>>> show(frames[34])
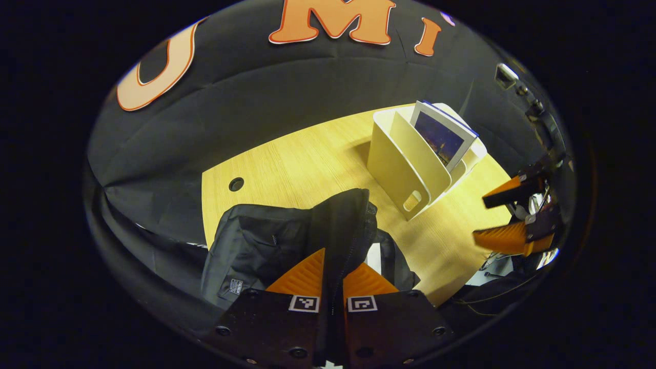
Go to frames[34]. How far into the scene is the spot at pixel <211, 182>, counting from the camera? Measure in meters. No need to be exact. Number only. 0.48
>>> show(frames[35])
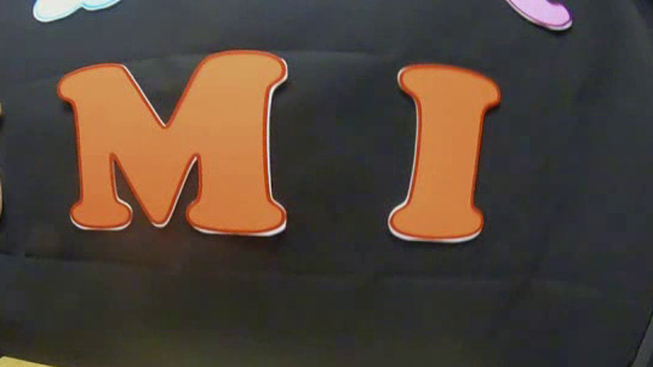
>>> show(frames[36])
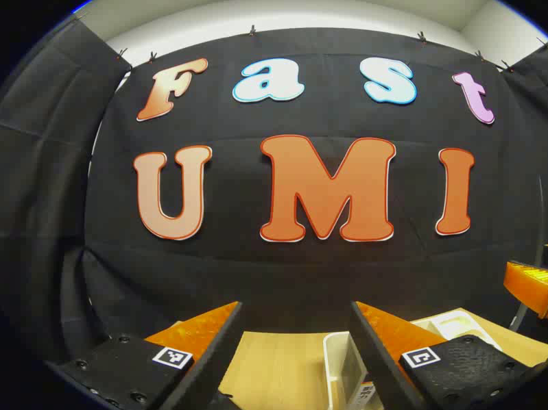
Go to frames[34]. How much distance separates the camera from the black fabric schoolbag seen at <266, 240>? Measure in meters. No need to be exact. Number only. 0.32
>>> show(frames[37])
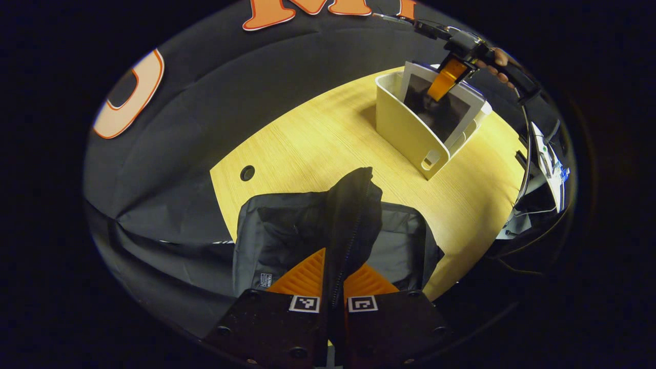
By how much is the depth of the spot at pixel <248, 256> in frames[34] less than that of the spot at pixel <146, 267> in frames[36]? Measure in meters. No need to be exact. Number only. 0.38
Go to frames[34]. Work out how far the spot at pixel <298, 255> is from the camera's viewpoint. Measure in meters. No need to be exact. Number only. 0.30
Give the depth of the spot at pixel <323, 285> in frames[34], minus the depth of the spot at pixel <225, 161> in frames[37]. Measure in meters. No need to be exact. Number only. -0.42
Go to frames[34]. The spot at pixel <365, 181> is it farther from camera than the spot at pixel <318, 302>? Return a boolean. true
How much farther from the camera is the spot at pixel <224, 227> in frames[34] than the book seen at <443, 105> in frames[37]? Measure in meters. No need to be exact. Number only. 0.11
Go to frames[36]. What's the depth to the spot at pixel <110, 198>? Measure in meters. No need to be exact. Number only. 0.69
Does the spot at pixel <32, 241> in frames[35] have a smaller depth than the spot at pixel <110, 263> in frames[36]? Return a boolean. true
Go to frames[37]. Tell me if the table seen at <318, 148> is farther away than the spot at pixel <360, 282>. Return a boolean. true
